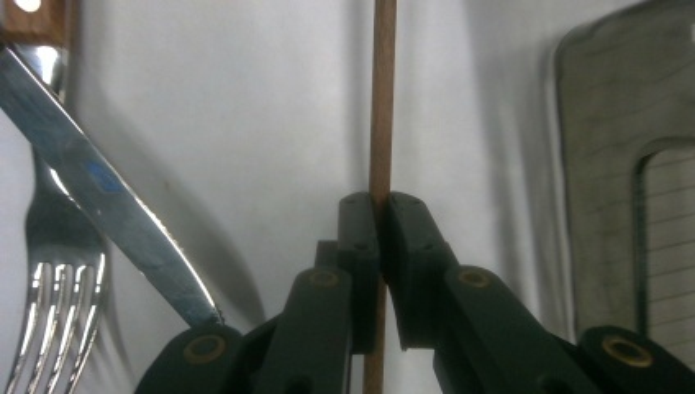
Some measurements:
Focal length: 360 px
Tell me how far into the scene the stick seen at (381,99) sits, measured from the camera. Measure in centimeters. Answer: 11.0cm.
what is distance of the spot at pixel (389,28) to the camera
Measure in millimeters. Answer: 105mm.
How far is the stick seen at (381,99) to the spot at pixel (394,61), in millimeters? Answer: 13mm.
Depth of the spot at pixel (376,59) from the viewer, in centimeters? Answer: 11.0cm.
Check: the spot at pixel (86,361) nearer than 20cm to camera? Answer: Yes.
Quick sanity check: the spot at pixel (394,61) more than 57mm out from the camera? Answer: Yes.
